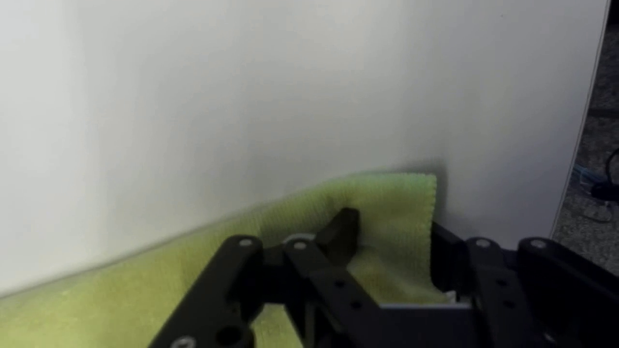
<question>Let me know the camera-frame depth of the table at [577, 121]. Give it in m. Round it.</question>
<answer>about 0.15 meters</answer>
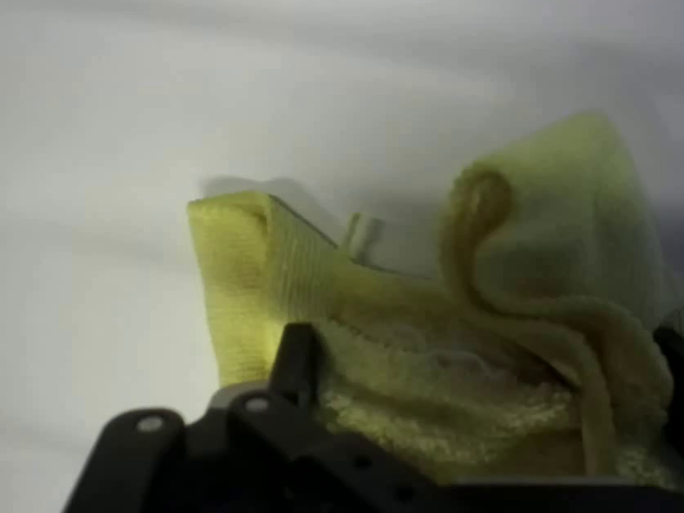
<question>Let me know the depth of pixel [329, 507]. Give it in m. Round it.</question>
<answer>about 0.09 meters</answer>
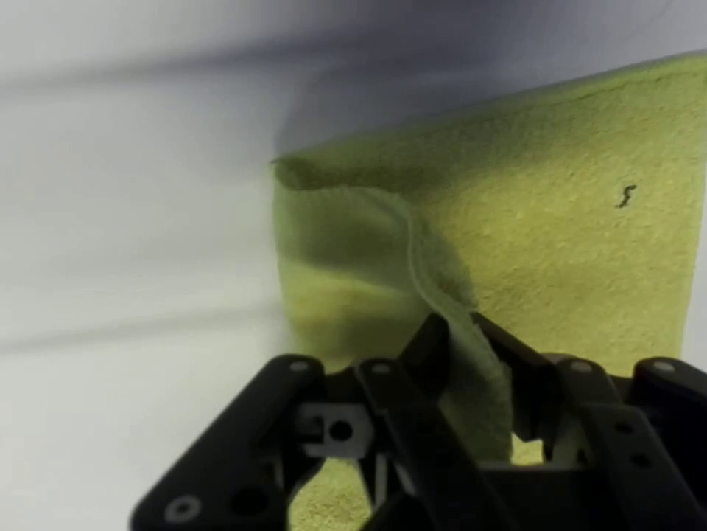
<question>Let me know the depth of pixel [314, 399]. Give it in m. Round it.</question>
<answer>about 0.11 meters</answer>
